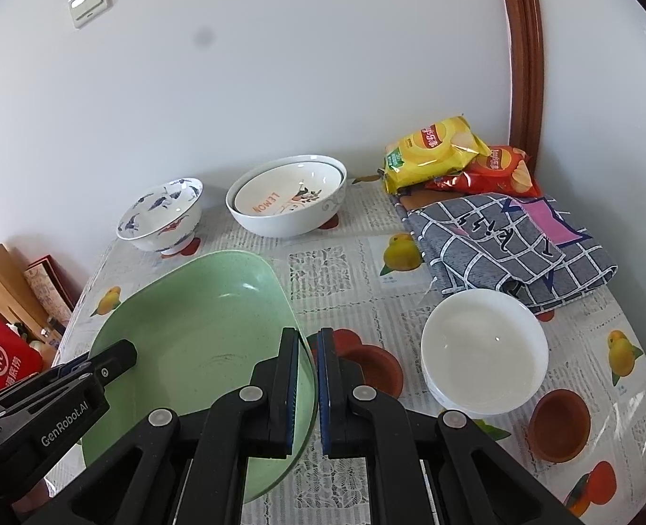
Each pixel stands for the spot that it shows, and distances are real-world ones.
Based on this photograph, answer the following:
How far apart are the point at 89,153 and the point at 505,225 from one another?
30.78 inches

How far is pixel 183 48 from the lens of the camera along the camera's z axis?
368 mm

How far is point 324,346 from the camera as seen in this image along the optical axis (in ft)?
0.329

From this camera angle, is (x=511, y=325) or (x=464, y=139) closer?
(x=511, y=325)

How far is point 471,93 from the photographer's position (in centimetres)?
47.3

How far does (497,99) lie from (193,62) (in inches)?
24.14

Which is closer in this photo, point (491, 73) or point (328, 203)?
point (328, 203)

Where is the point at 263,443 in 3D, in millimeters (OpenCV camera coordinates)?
(-14, 45, 61)

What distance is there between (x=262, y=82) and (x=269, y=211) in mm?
238

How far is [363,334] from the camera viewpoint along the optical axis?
0.308 m

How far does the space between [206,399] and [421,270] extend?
302mm

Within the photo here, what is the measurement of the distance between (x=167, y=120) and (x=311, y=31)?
312mm

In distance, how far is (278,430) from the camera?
0.211ft

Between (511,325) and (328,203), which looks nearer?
(511,325)

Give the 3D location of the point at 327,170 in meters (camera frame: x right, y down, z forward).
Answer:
(0.008, -0.158, 0.483)

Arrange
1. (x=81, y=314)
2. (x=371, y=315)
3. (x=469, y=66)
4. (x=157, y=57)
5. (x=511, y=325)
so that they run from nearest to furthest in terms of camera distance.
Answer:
1. (x=511, y=325)
2. (x=371, y=315)
3. (x=157, y=57)
4. (x=81, y=314)
5. (x=469, y=66)

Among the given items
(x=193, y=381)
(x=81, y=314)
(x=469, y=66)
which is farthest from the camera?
(x=469, y=66)

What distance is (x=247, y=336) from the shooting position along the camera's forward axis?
0.483 feet

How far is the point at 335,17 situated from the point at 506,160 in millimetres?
377

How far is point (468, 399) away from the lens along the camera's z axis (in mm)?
228

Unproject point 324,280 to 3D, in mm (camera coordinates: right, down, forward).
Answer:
(2, 23, 373)

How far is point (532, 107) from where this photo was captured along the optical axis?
439 millimetres

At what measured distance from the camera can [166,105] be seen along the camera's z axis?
431mm
